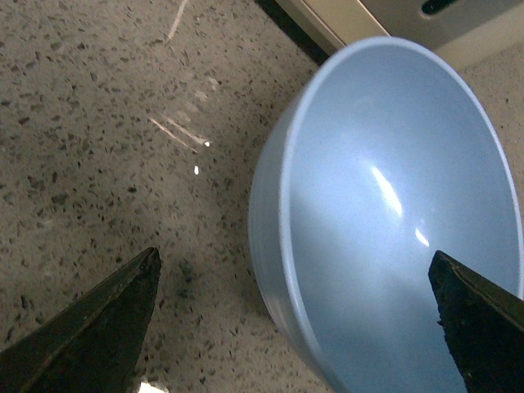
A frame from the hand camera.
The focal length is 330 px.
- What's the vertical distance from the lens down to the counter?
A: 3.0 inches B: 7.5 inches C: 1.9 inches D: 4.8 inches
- D
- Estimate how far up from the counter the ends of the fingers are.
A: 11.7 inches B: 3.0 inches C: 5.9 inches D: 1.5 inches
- D
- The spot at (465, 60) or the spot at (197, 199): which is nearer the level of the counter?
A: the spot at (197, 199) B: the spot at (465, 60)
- A
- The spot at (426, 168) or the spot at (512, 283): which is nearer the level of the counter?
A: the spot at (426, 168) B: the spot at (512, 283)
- A
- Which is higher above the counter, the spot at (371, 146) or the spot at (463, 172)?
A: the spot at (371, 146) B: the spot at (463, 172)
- B
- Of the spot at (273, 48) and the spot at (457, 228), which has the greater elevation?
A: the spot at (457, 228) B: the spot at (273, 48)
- A
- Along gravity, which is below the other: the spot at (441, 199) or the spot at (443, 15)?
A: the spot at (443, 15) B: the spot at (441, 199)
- B
